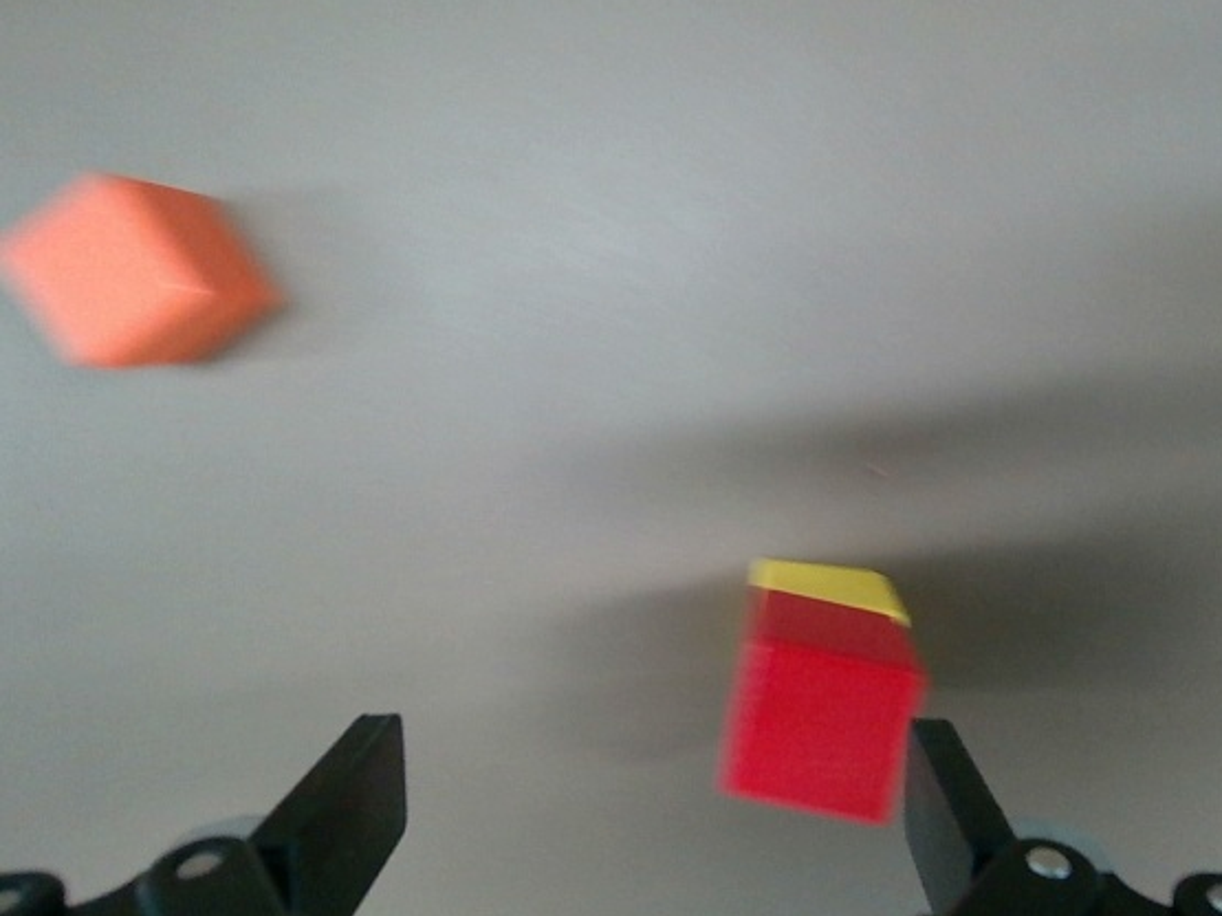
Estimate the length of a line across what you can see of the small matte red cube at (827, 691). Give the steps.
Physical size ≈ 6.3 cm
Edge pixels: (802, 807), (846, 607)
Size in the image = sqrt((846 - 802)^2 + (807 - 607)^2) = 205 px
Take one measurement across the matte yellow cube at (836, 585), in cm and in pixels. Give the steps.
Physical size ≈ 5.8 cm
Edge pixels: (753, 564), (900, 602)
Size in the image = sqrt((900 - 753)^2 + (602 - 564)^2) = 152 px
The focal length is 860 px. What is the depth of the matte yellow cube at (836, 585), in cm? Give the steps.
Depth = focal length * physical size / size in the image = 860 * 5.8 / 152 = 32.8 cm
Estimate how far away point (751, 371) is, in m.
0.328
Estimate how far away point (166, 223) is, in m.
0.294
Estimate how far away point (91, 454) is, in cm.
34.4
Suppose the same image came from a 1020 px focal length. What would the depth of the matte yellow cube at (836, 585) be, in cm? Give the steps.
Depth = focal length * physical size / size in the image = 1020 * 5.8 / 152 = 38.9 cm
